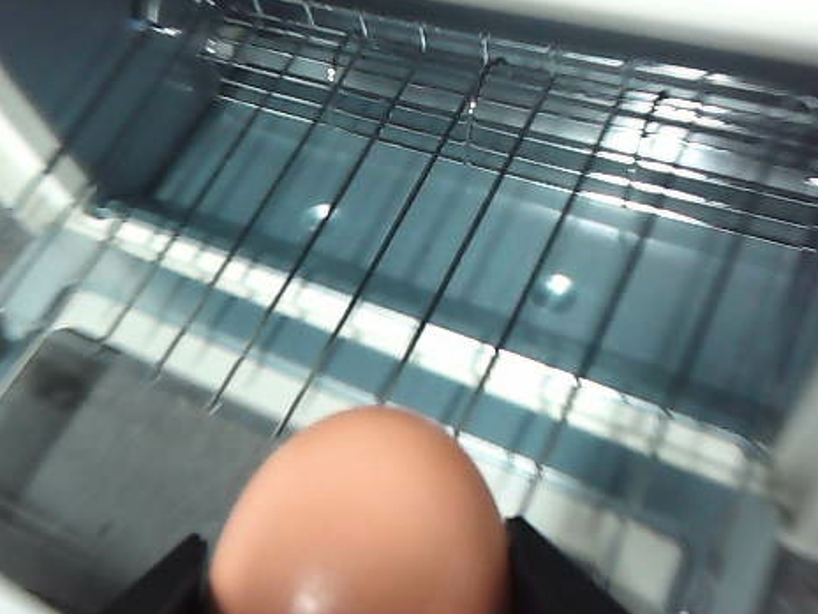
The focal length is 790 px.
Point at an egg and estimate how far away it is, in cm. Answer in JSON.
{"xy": [358, 583], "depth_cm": 9.3}
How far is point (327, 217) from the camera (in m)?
0.327
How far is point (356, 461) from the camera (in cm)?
10.5
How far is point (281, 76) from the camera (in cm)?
35.2
